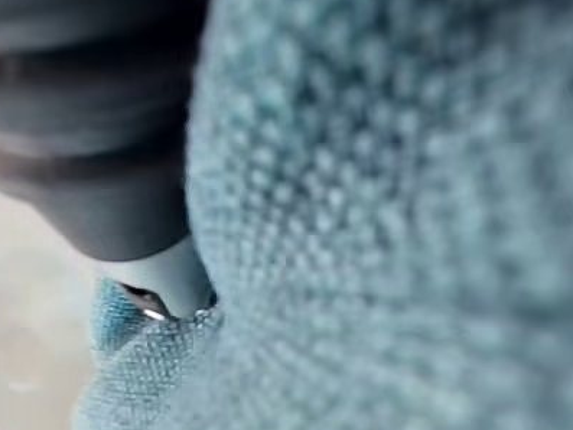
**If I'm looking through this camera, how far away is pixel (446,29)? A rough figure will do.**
4 centimeters

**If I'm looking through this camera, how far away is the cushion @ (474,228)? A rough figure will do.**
4 centimeters

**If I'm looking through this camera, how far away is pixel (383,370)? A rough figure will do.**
4 centimeters

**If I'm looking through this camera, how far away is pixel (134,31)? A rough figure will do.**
7 centimeters

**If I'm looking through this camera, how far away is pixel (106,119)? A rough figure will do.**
7 centimeters

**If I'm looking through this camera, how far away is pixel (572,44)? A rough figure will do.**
4 centimeters

